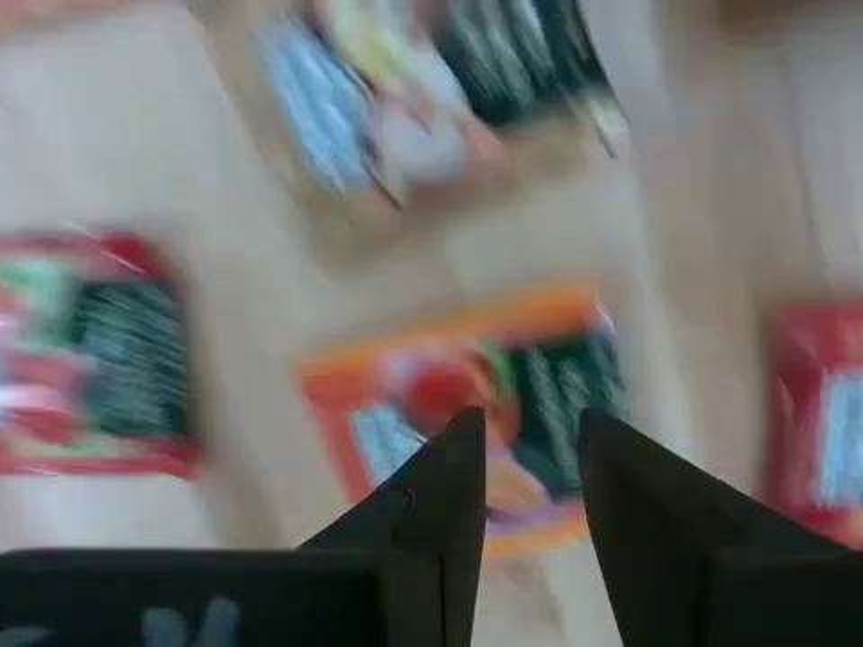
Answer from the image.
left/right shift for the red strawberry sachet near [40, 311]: 120 millimeters to the left
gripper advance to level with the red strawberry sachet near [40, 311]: 42 millimeters
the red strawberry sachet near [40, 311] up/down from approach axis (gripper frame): 9 millimeters up
